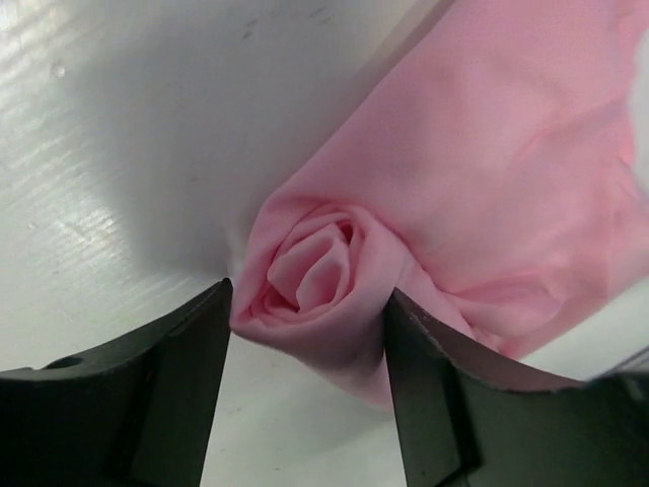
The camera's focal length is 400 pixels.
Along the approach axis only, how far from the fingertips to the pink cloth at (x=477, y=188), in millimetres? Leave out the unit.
36
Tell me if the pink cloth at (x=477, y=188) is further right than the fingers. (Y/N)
Y
